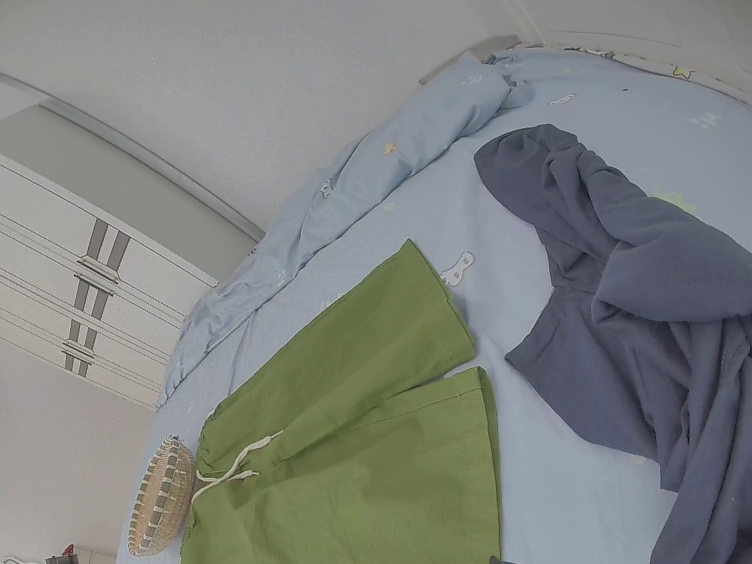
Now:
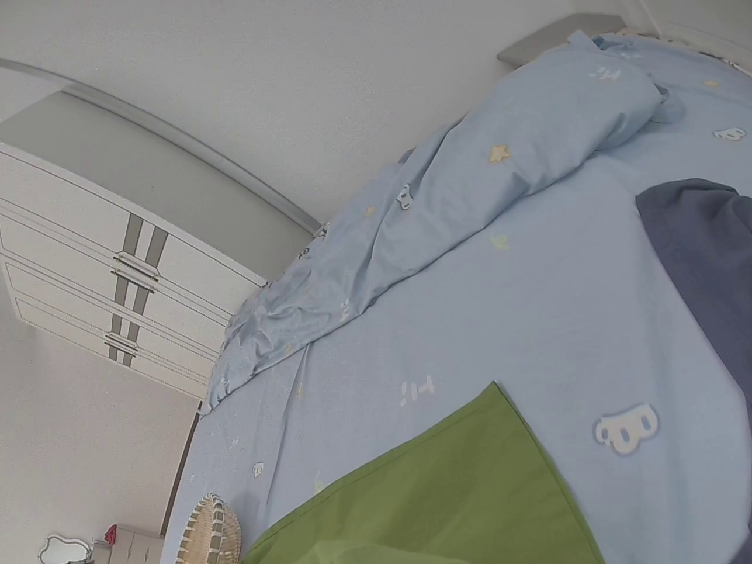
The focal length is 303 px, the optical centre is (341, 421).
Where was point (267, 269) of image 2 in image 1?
[220, 271]
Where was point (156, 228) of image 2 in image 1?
[120, 233]
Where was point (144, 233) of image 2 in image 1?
[107, 237]
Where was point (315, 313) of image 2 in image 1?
[258, 285]
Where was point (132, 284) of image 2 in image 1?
[93, 288]
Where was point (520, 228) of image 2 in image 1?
[403, 195]
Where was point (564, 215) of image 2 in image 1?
[431, 180]
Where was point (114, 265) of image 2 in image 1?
[76, 269]
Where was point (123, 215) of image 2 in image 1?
[89, 220]
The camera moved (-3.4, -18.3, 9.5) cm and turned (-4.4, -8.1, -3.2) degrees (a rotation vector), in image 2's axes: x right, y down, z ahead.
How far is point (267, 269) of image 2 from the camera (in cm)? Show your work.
In image 1: (220, 271)
Lens distortion: too large to triangulate
Depth: about 122.5 cm
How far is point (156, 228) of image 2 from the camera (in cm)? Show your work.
In image 1: (120, 233)
Lens distortion: too large to triangulate
Depth: about 97.7 cm
